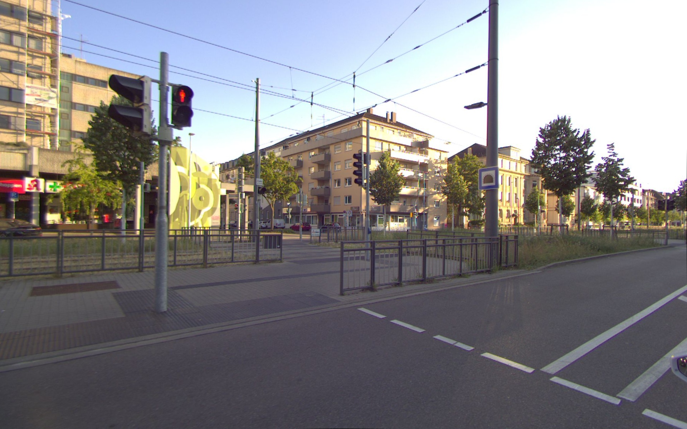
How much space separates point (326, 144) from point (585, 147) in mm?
47684

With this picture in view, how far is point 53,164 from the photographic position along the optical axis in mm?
28103

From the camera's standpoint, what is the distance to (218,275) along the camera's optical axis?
25.5 feet

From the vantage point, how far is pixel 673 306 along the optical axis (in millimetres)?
6131

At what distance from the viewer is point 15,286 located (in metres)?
6.22

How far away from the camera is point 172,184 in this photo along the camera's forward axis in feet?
112

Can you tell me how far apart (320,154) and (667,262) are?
166 ft

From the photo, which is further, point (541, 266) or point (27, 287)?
point (541, 266)

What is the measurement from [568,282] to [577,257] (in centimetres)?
552

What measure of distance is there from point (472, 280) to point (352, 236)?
45.3 feet

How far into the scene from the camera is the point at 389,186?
86.8 ft

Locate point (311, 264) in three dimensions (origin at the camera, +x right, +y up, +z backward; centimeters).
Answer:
(-100, -129, -1000)

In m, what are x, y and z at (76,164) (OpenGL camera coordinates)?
(-22.20, 4.12, -28.96)

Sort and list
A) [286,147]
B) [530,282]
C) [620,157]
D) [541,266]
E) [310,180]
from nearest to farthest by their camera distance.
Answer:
[530,282], [541,266], [620,157], [310,180], [286,147]

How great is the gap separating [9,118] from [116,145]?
33.0 m

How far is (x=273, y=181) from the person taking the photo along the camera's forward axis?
40.7 metres

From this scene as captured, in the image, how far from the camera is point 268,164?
140 ft

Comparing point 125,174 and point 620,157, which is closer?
point 125,174

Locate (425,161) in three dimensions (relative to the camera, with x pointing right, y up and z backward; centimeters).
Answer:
(1374, 924, -6088)

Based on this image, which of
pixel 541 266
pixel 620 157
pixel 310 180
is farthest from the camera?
pixel 310 180

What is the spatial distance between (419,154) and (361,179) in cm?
5037

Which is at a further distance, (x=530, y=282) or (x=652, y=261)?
(x=652, y=261)

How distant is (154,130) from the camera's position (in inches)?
189
